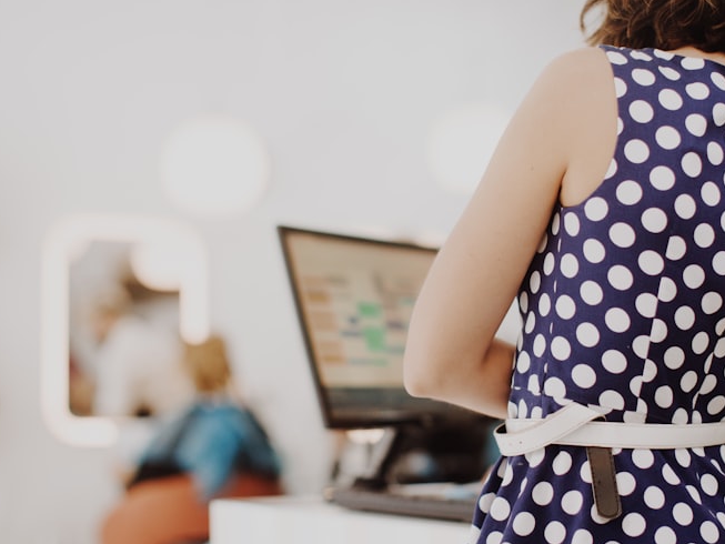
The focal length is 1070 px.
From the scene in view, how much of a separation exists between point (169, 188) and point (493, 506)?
174 inches

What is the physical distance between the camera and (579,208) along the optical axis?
0.92 metres

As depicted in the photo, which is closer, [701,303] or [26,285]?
[701,303]

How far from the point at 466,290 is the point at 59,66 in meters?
4.39

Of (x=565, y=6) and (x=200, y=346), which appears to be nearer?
(x=200, y=346)

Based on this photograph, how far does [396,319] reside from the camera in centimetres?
195

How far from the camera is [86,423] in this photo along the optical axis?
4889 mm

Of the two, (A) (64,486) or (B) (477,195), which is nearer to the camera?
(B) (477,195)

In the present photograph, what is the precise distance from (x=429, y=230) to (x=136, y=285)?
5.49 ft

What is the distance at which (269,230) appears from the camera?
5.47m

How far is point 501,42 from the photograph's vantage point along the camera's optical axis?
243 inches

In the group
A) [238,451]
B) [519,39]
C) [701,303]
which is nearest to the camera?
[701,303]

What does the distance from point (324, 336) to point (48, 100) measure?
11.6 ft

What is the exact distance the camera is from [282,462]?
5401 millimetres

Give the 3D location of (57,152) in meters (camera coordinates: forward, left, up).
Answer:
(4.95, 1.38, 0.54)

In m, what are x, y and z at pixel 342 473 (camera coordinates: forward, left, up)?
(5.23, 0.10, -0.98)

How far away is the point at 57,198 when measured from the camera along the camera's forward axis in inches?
194

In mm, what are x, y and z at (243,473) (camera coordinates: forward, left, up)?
(4496, 494, -841)

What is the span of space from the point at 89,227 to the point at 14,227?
33cm

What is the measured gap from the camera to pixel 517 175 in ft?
3.05

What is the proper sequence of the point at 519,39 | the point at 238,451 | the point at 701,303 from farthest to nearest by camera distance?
the point at 519,39 > the point at 238,451 > the point at 701,303

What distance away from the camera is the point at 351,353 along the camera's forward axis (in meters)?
1.85

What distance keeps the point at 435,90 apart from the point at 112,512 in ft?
9.27
